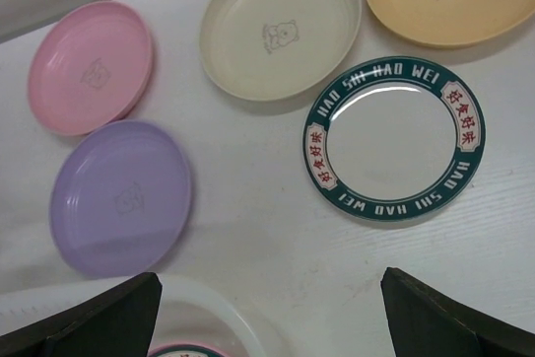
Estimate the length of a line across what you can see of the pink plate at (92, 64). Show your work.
True size ≈ 19.7 cm
Opposite edges: (39, 121), (141, 19)
Size in pixels = √((141 - 39)² + (121 - 19)²) = 144 px
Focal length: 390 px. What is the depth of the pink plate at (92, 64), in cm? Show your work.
Distance = focal length × true size / size in pixels = 390 × 19.7 / 144 = 53.4 cm
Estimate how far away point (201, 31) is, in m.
0.482
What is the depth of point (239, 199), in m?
0.447
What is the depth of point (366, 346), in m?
0.381
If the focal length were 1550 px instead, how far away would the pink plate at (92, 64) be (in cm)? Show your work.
Distance = focal length × true size / size in pixels = 1550 × 19.7 / 144 = 212.0 cm
